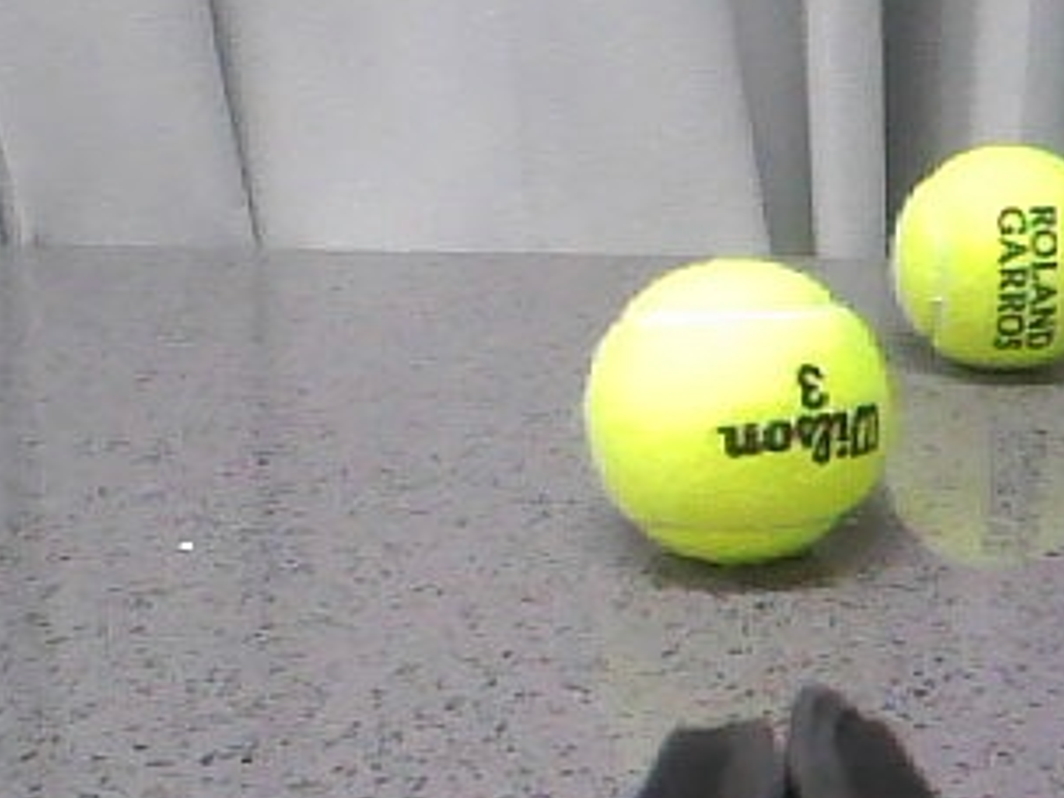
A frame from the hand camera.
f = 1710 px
Q1. For a two-finger grasp, how wide is the Wilson tennis ball at (740,390)? (in centimeters)
A1. 6.5 cm

